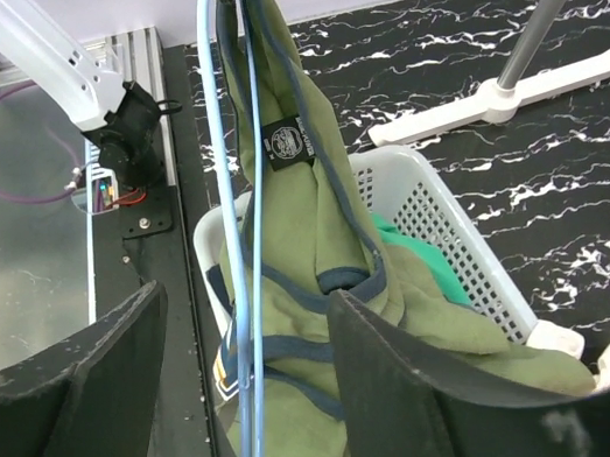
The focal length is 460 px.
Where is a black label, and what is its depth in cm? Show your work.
Pixel: (286, 140)
Edge pixels: (280, 121), (294, 163)
Size in pixels = sqrt((294 - 280)^2 + (163 - 121)^2) = 44 px
True size ≈ 3.6 cm
Depth = focal length * true size / size in pixels = 460 * 3.6 / 44 = 37.6 cm
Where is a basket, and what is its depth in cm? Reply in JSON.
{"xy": [400, 187], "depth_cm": 51.7}
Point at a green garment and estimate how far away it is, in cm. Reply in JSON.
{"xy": [320, 233], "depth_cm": 35.4}
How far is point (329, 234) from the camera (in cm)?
35.3
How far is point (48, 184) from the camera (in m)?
0.67
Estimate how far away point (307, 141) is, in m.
0.38
